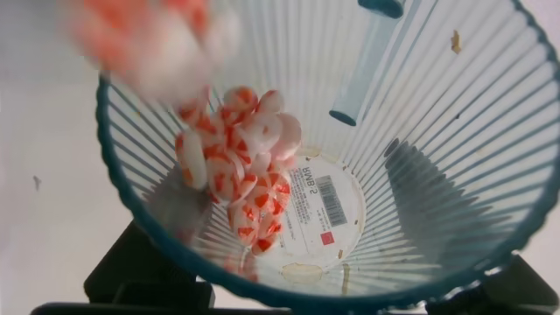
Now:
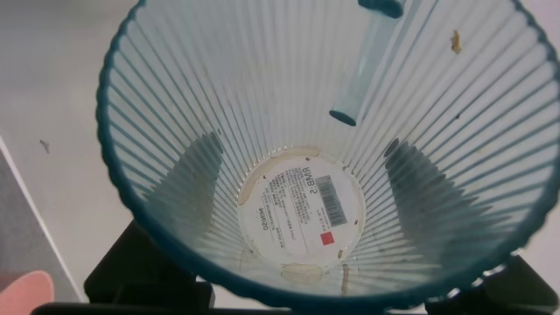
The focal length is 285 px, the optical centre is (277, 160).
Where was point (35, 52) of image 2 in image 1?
[61, 102]
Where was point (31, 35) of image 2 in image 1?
[63, 88]
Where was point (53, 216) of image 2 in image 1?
[21, 256]
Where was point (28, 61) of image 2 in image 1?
[52, 108]
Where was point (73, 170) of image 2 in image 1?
[57, 210]
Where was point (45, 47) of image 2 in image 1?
[72, 99]
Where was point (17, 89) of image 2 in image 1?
[32, 129]
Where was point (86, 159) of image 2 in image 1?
[74, 201]
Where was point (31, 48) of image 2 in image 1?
[60, 98]
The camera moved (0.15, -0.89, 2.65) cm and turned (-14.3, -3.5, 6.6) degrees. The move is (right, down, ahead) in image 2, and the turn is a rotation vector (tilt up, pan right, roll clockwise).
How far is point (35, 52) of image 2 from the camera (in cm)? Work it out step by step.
Match in image 1: (61, 102)
Lens distortion: small
Without the rotation = (61, 102) rotated by (14.3, 3.5, -6.6) degrees = (63, 53)
Parallax in x = 63 − 35 = 28 px
Pixels from centre = 63 − 277 = -214 px
Depth = (focal length × move right − pixels from centre × move ahead) / parallax = (285 × 0.15 − (-214) × 2.65) / 28 = (42.75 − (-567.1)) / 28 = 609.85 / 28 = 21.8 cm
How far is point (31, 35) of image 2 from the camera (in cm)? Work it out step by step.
Match in image 1: (63, 88)
Lens distortion: small
Without the rotation = (63, 88) rotated by (14.3, 3.5, -6.6) degrees = (61, 38)
Parallax in x = 61 − 31 = 30 px
Pixels from centre = 61 − 277 = -216 px
Depth = (focal length × move right − pixels from centre × move ahead) / parallax = (285 × 0.15 − (-216) × 2.65) / 30 = (42.75 − (-572.4)) / 30 = 615.15 / 30 = 20.5 cm
